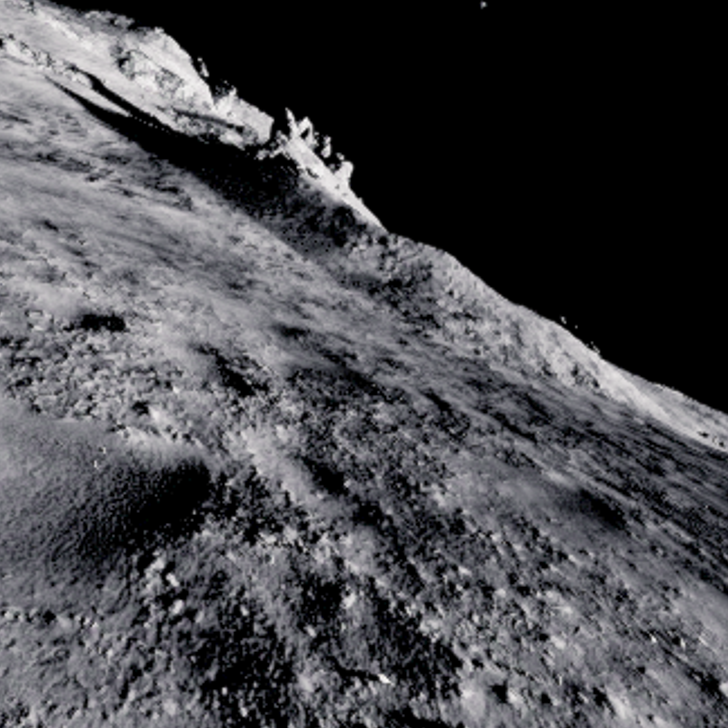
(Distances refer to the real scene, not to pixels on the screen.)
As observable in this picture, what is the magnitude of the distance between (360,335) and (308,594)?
8713 millimetres

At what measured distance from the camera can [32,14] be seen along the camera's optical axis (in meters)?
44.4

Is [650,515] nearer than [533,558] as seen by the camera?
No

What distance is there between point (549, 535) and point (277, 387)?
225cm

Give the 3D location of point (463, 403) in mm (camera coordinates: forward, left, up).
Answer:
(8757, -1168, -421)

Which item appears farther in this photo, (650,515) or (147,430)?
(650,515)

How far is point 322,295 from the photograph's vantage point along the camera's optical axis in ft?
53.9

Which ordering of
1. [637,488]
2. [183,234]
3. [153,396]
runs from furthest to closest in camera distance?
[183,234] > [637,488] > [153,396]

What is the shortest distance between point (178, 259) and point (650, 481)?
24.1 feet

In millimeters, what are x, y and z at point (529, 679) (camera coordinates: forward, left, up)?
(3000, -630, -1201)

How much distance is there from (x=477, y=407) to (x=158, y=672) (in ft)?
23.1

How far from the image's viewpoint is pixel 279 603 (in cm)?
271

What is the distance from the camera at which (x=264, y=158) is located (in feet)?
113

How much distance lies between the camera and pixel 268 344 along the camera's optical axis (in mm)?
7192

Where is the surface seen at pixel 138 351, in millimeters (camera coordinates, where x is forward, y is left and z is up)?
(4764, 1521, 99)

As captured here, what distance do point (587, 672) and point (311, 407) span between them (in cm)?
288

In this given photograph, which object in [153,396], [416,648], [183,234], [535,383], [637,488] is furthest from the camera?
[535,383]

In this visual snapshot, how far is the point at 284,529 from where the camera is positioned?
10.9 feet

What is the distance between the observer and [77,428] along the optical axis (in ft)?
10.7

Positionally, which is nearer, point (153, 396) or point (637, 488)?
point (153, 396)

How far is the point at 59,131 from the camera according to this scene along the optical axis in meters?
25.8

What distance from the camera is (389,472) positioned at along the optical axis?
4811 mm

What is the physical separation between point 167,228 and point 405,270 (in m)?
12.7
